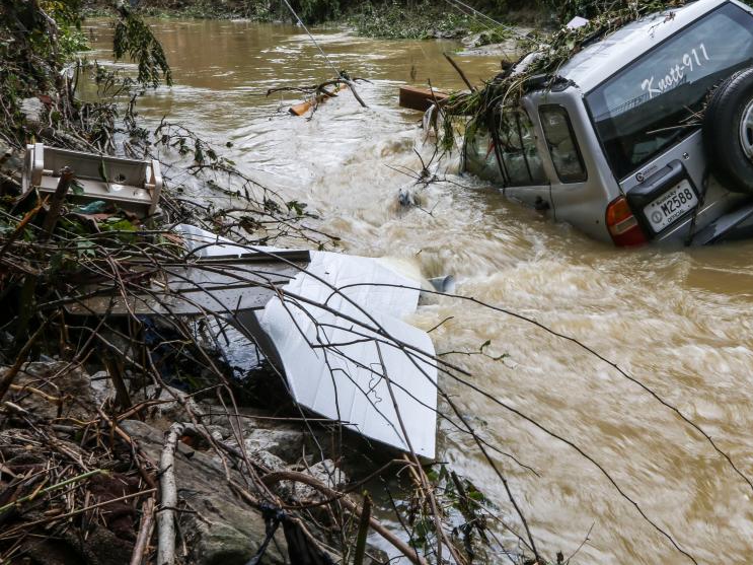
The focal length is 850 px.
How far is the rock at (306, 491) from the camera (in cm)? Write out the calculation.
Edges: (289, 493), (340, 469)
Physical span ~ 20.8 cm
Span in pixels = sqrt((340 - 289)**2 + (493 - 469)**2) = 56 px
Depth = focal length * physical span / span in pixels = 850 * 20.8 / 56 = 315.7 cm
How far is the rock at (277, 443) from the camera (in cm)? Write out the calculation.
Edges: (244, 439), (302, 451)
Physical span ~ 23.6 cm
Span in pixels = sqrt((302 - 244)**2 + (451 - 439)**2) = 59 px
Depth = focal length * physical span / span in pixels = 850 * 23.6 / 59 = 340.0 cm
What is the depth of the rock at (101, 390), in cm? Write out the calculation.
Edges: (96, 372), (111, 402)
Physical span ~ 13.5 cm
Span in pixels = sqrt((111 - 96)**2 + (402 - 372)**2) = 34 px
Depth = focal length * physical span / span in pixels = 850 * 13.5 / 34 = 337.5 cm
